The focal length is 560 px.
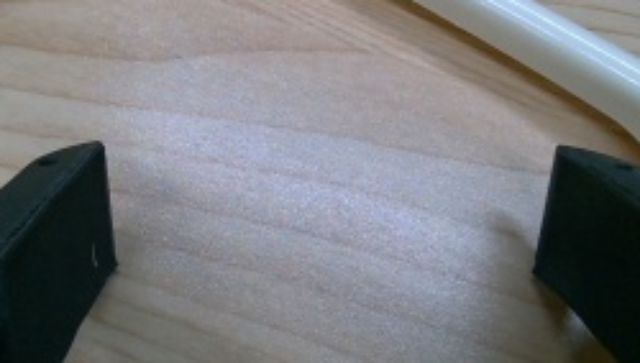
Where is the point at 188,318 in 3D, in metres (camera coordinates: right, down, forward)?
(-0.023, 0.024, 0.099)

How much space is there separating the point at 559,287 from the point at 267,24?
8.1 cm

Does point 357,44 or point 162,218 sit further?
point 357,44

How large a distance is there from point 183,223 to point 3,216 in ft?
0.14

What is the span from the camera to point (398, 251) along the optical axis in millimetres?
107

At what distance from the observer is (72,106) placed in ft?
0.38

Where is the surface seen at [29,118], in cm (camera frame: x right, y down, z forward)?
(-6.1, -1.3, 11.2)

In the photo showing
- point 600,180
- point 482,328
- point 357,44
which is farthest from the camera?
point 357,44

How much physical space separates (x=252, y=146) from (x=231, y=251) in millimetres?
22

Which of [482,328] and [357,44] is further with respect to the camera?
[357,44]

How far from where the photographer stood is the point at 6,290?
0.192ft

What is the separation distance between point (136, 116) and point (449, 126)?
66 millimetres

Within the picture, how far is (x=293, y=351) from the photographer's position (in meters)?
0.10

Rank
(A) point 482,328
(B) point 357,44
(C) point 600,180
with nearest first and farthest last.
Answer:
(C) point 600,180, (A) point 482,328, (B) point 357,44

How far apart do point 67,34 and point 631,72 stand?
0.12m

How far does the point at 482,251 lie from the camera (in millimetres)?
108

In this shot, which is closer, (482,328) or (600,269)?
(600,269)

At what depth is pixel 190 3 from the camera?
128 millimetres

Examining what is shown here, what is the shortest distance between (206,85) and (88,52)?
0.03 metres

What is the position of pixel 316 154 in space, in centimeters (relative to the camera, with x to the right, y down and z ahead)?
(-0.1, -0.6, 11.4)

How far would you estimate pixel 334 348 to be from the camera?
99 millimetres

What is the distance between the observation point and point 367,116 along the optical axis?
11.8cm

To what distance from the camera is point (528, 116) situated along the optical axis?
121 mm
